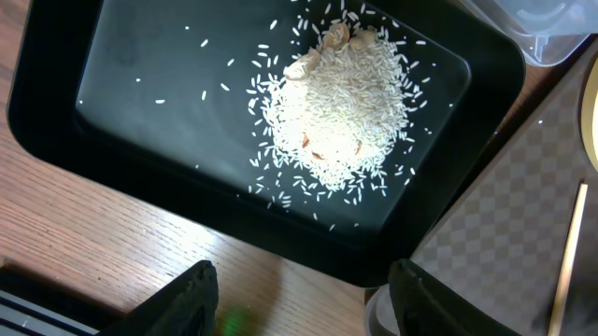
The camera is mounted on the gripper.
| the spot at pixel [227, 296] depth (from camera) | 0.269 m |
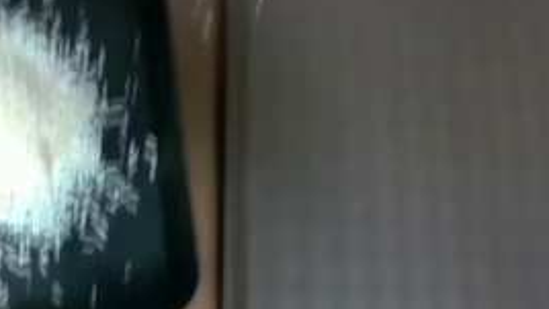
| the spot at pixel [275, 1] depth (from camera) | 0.368 m |
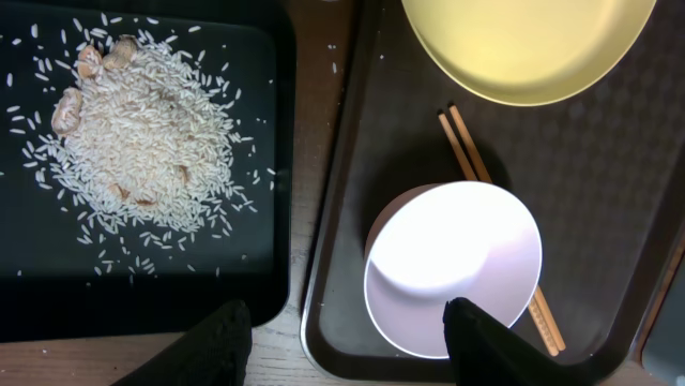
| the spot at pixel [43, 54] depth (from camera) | 0.189 m |
